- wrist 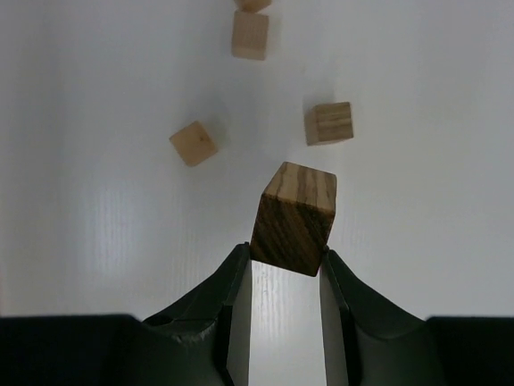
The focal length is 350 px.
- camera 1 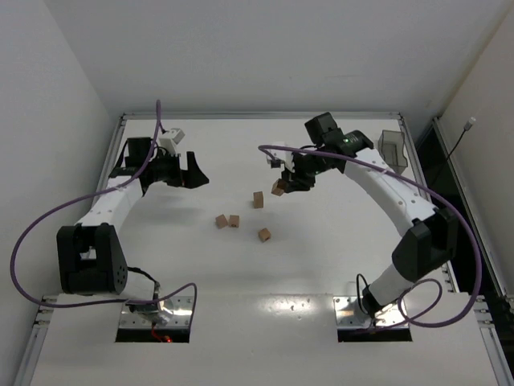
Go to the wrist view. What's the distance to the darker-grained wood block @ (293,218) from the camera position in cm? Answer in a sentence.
The darker-grained wood block @ (293,218) has a depth from the camera of 13.4 centimetres.
